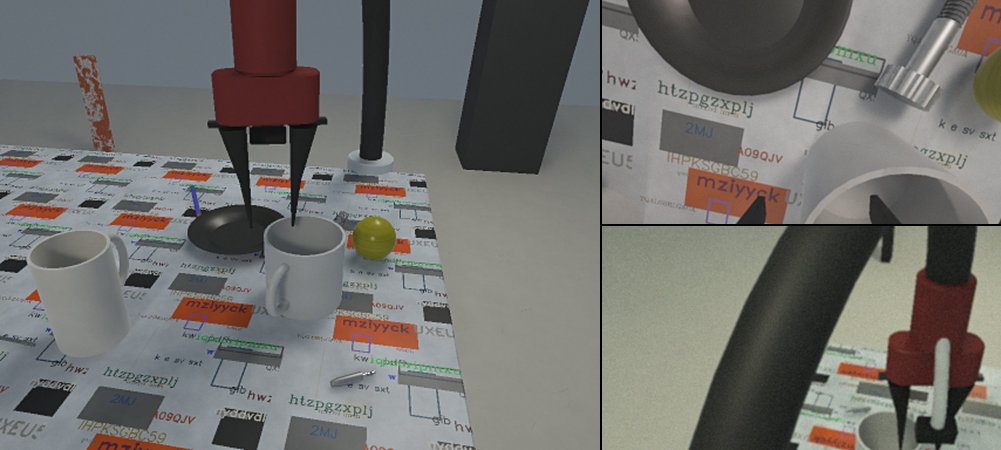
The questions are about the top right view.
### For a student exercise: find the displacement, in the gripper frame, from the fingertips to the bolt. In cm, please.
right: 7.0; up: 7.1; forward: 5.3

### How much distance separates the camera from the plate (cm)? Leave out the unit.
13.8

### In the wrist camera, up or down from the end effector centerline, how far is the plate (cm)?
up: 8.9

